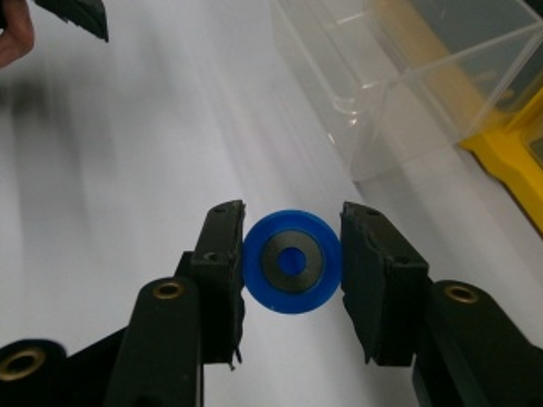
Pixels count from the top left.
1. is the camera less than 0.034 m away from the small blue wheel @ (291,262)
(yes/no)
No.
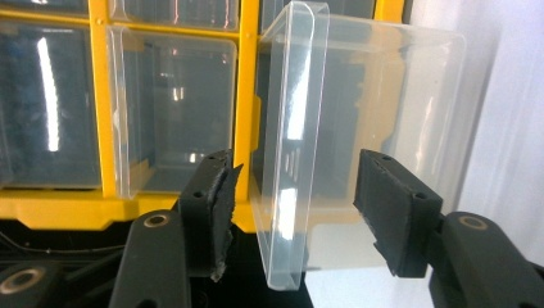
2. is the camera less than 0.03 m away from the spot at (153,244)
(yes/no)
No.
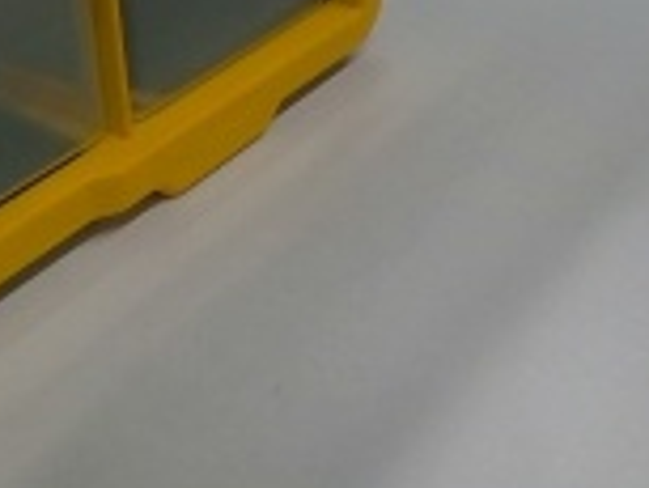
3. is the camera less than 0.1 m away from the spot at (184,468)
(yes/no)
No.
